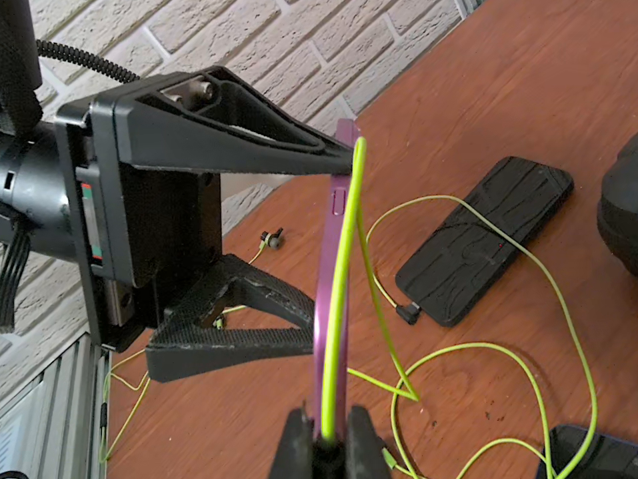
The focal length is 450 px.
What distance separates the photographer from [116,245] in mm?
170

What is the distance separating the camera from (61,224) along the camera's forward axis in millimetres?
183

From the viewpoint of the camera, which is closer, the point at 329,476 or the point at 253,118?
the point at 329,476

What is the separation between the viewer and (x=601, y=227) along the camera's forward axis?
250 mm

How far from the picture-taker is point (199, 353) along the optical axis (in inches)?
7.35

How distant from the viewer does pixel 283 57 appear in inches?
23.68

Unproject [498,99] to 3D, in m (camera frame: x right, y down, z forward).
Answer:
(0.183, -0.135, 0.441)

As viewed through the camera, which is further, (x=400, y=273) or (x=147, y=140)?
(x=400, y=273)

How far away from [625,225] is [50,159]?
0.893 feet

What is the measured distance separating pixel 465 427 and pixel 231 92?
22.0 cm

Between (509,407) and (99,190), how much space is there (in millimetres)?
239

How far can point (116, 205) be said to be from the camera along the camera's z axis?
16.2 cm

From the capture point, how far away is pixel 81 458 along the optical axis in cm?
48.2

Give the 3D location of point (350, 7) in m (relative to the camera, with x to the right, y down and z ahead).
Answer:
(0.045, -0.311, 0.612)

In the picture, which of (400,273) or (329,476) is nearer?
(329,476)

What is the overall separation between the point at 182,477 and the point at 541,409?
0.924 feet

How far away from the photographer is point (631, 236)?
230 millimetres

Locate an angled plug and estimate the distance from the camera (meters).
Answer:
(408,314), 0.342 meters
